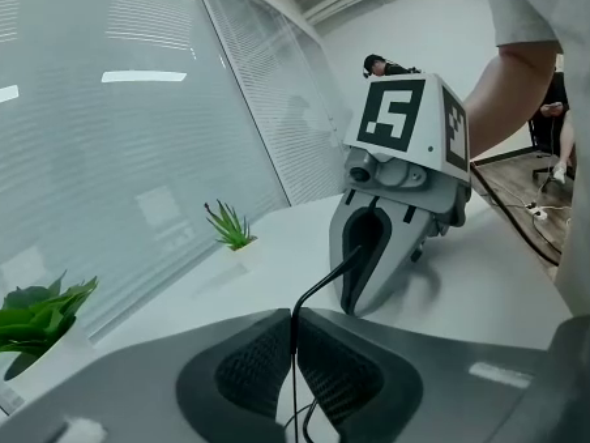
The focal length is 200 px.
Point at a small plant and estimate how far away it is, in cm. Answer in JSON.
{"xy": [234, 234], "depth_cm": 31.8}
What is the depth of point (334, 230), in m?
0.189
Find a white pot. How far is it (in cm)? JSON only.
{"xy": [248, 255], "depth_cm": 32.0}
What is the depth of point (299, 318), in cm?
10.2
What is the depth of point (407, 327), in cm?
13.1
